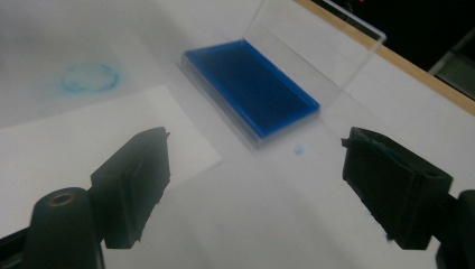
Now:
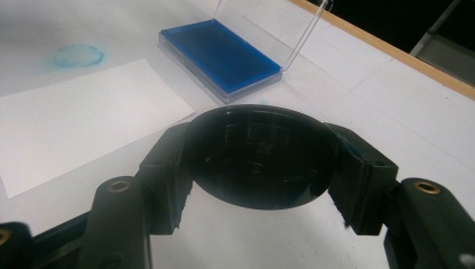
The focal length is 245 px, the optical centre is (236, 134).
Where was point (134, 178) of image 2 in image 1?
on the gripper
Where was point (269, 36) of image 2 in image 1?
[302, 61]
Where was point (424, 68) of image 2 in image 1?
[468, 105]
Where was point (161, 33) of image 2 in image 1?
[185, 54]
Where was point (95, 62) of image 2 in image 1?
[109, 86]
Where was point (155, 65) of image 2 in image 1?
[176, 93]
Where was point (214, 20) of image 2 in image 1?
[244, 41]
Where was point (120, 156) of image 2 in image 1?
hidden
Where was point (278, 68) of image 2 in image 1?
[317, 106]
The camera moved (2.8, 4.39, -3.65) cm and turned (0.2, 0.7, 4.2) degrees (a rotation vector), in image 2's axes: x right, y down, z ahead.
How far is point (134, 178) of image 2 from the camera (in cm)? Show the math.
Match in image 1: it moves with the camera, so can't triangulate
Depth by eye ≈ 7.1 cm
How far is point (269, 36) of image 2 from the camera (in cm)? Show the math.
Match in image 1: (302, 61)
Lens distortion: small
Without the rotation = (302, 61) rotated by (-0.2, -0.7, -4.2) degrees = (293, 58)
Shift in x = 293 − 269 = 24 px
Pixels from centre = 293 − 236 = 57 px
Depth = (focal length × move right − pixels from centre × move ahead) ÷ shift = (245 × 2.8 − 57 × (-3.65)) ÷ 24 = (686 − (-208.05)) ÷ 24 = 894.05 ÷ 24 = 37.3 cm
